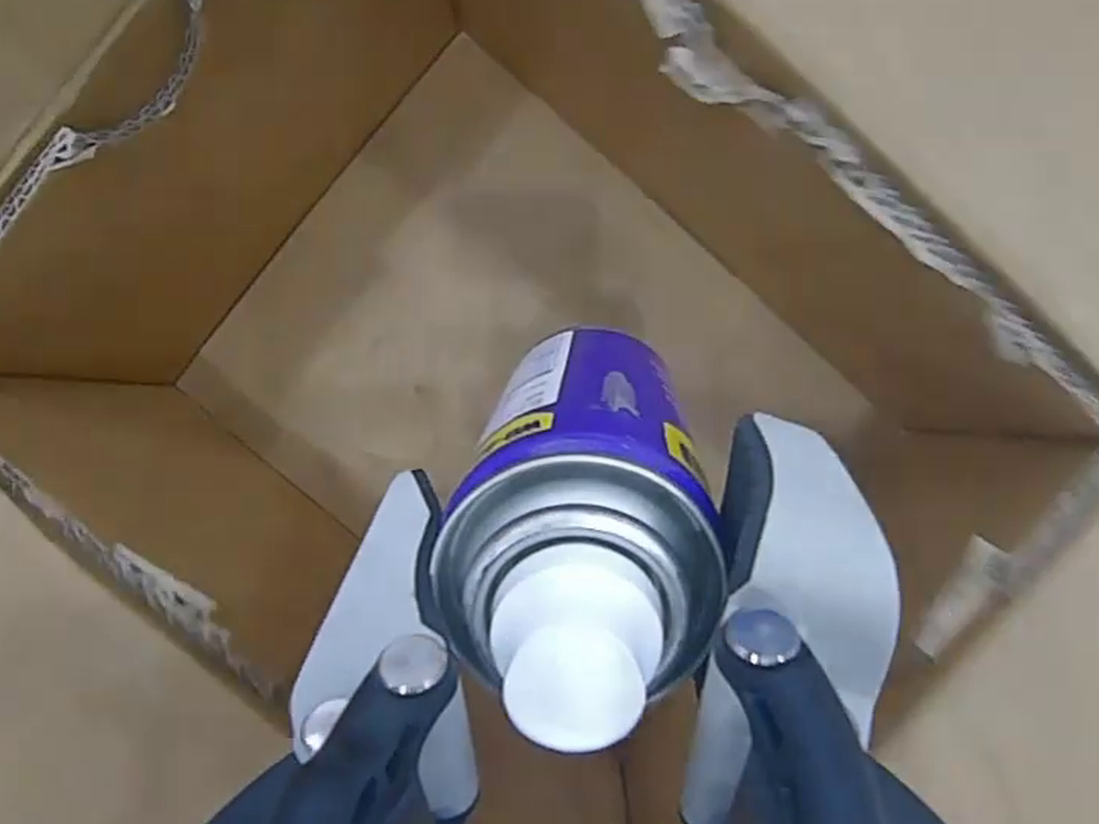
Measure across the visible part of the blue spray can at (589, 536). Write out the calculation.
Physical size ≈ 4.1 cm
Edge pixels: (433, 589), (710, 496)
Size in the image = sqrt((710 - 433)^2 + (589 - 496)^2) = 292 px
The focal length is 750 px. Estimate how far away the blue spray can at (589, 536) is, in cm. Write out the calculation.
Distance = focal length * physical size / size in the image = 750 * 4.1 / 292 = 10.5 cm
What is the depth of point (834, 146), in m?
0.212
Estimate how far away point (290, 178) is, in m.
0.327
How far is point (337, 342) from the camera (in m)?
0.359
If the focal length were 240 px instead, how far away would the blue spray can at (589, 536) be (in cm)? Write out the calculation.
Distance = focal length * physical size / size in the image = 240 * 4.1 / 292 = 3.4 cm
